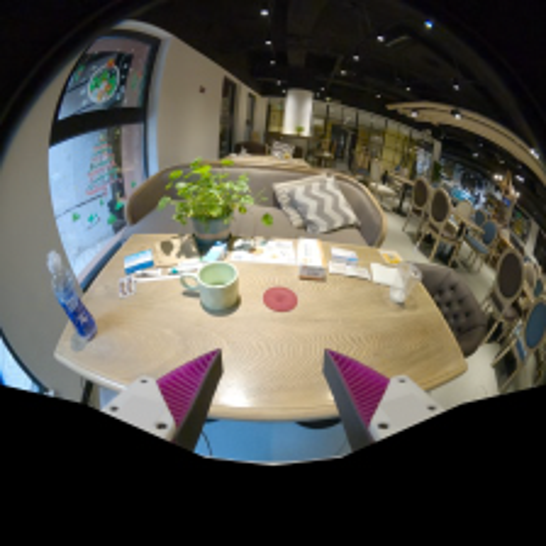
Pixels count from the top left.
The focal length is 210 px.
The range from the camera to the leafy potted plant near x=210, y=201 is 59.6 cm.
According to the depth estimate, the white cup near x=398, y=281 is 56.2 cm from the camera.
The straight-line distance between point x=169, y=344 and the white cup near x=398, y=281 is 63.5 cm.
